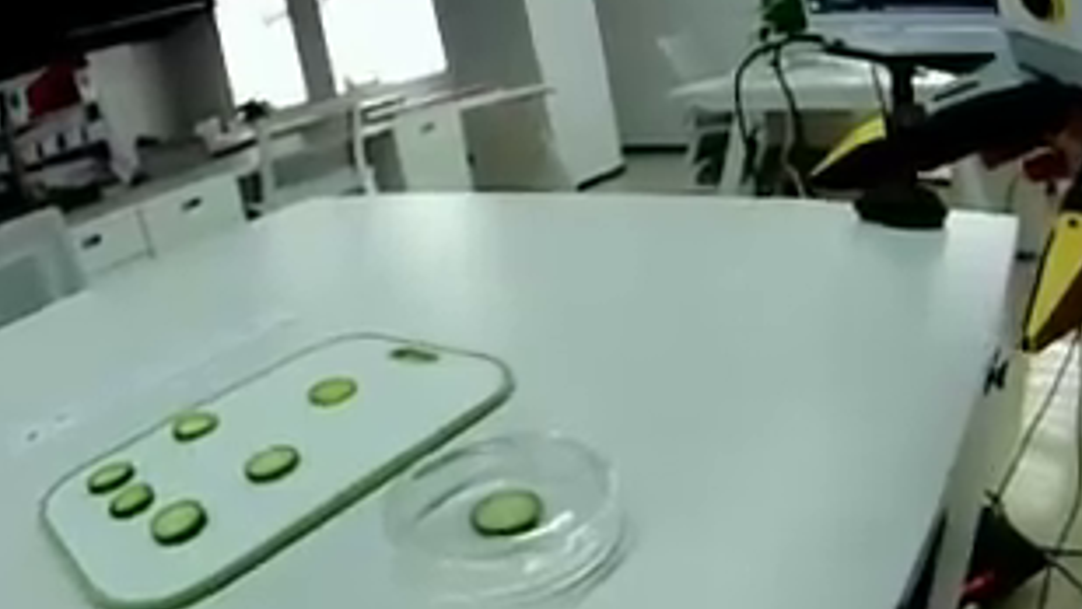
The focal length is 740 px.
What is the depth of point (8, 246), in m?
1.097
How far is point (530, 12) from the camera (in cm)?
415.8
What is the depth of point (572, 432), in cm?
40.5
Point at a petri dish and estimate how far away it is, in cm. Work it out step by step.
Pixel: (509, 516)
Endpoints: (386, 518), (621, 518)
Size in the image = 621 - 386 = 235 px
Real size ≈ 11.5 cm
Distance = focal length * real size / size in the image = 740 * 11.5 / 235 = 36.2 cm
